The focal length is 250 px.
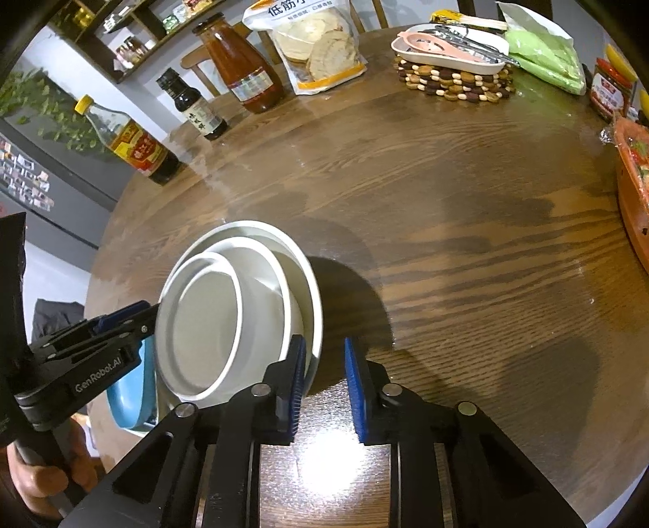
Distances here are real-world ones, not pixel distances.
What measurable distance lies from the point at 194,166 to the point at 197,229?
6.05 inches

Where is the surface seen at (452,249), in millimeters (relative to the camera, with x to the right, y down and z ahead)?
(91, -20, 158)

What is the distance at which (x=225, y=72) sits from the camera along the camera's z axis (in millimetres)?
246

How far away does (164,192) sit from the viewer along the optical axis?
36.3 cm

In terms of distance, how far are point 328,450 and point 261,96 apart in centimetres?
42.5

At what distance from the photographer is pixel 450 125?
19.2cm

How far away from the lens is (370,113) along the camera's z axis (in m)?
0.236

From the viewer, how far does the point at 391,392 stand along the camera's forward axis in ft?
0.253

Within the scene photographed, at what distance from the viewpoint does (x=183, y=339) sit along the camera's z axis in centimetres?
14.9

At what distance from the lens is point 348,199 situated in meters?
0.204

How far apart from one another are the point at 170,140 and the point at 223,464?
0.685 m

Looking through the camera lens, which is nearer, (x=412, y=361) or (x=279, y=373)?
(x=279, y=373)

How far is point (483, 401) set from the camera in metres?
0.118

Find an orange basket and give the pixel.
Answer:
[633, 183]

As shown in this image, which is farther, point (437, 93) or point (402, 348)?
point (437, 93)

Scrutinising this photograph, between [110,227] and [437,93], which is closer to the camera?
[437,93]

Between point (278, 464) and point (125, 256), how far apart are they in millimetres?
430

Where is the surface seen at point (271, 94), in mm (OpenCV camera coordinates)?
(-76, -275, 296)
